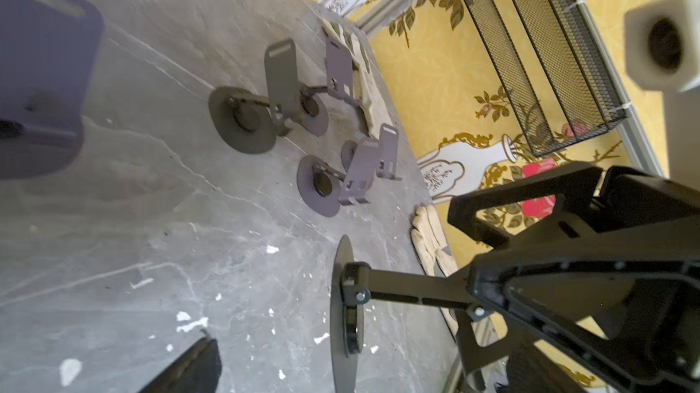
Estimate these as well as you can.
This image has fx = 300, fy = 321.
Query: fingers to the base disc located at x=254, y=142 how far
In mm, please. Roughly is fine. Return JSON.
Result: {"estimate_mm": 302}
